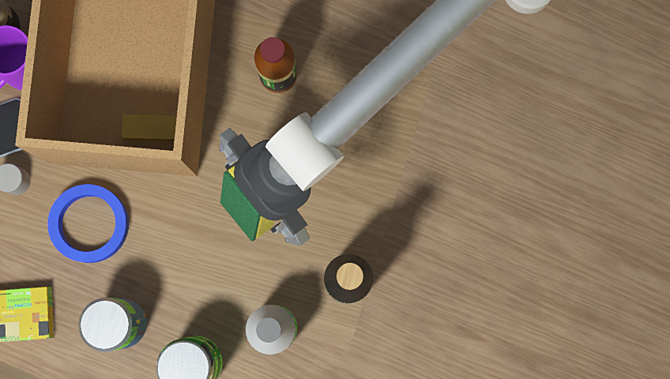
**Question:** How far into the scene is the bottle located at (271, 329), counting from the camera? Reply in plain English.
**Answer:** Close to 1.38 meters.

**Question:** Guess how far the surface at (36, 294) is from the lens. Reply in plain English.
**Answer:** 1.50 meters or so.

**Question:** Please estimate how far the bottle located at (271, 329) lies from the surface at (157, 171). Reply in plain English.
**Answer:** Looks like 0.29 meters.

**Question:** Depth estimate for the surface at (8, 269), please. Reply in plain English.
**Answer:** 1.53 meters, roughly.

